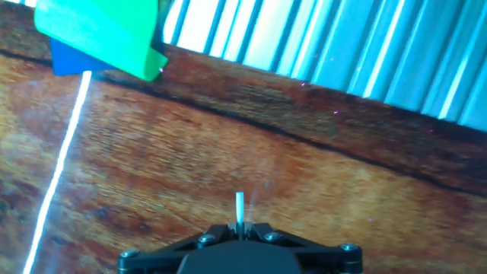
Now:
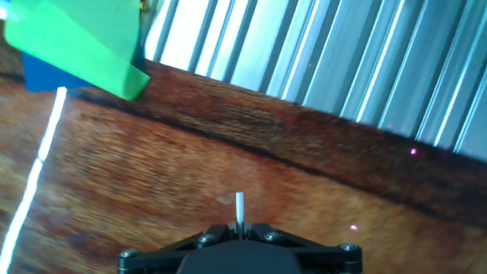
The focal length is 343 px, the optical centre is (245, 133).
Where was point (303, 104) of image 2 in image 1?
[312, 82]
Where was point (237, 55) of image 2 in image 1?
[249, 36]
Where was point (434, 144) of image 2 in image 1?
[439, 117]
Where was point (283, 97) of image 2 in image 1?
[293, 76]
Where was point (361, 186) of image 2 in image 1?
[369, 159]
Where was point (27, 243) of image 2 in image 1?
[56, 217]
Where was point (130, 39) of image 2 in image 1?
[149, 24]
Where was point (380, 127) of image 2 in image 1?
[386, 102]
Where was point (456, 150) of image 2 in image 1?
[460, 122]
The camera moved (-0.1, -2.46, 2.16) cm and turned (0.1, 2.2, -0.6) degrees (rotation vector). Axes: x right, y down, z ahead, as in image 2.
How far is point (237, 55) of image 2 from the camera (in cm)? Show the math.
In image 1: (249, 36)
Lens distortion: small
Without the rotation = (249, 36) rotated by (-0.1, -2.2, 0.6) degrees = (237, 37)
Shift in y = 37 - 55 = -18 px
Pixels from centre = 37 - 133 = -96 px
Depth = (focal length * move down - pixels from centre * move ahead) / shift = (343 * (-2.46) - (-96) * 2.16) / (-18) = (-843.78 - (-207.36)) / (-18) = -636.42 / (-18) = 35.4 cm
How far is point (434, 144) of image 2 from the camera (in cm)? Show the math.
In image 1: (439, 117)
Lens distortion: small
Without the rotation = (439, 117) rotated by (-0.1, -2.2, 0.6) degrees = (422, 120)
Shift in y = 120 - 144 = -24 px
Pixels from centre = 120 - 133 = -13 px
Depth = (focal length * move down - pixels from centre * move ahead) / shift = (343 * (-2.46) - (-13) * 2.16) / (-24) = (-843.78 - (-28.08)) / (-24) = -815.7 / (-24) = 34.0 cm
